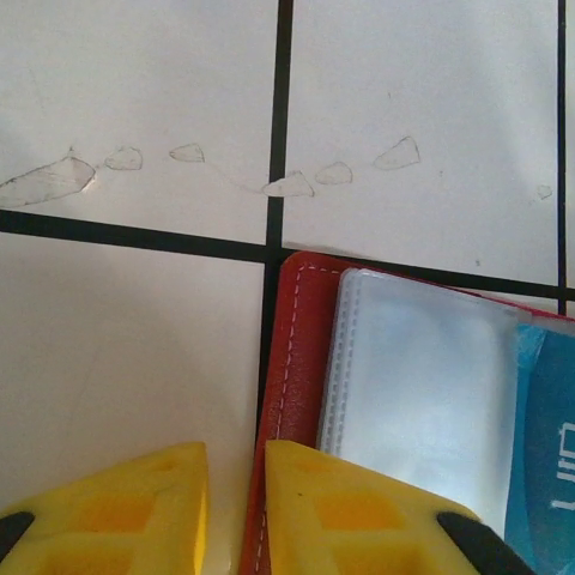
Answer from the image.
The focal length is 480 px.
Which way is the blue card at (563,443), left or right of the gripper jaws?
right
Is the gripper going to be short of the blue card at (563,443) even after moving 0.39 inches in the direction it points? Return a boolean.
true
